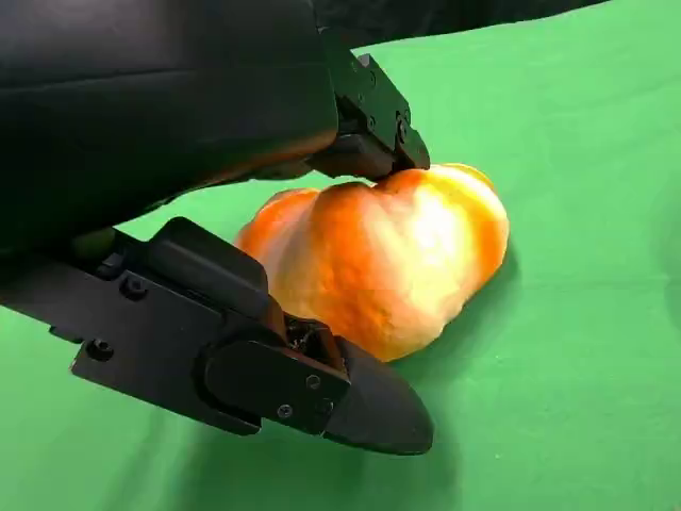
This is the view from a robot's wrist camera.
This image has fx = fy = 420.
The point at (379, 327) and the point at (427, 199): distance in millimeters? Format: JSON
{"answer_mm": 44}
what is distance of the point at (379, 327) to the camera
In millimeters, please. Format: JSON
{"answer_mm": 130}
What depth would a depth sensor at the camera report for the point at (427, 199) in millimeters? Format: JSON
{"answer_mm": 138}
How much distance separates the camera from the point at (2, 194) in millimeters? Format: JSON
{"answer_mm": 53}
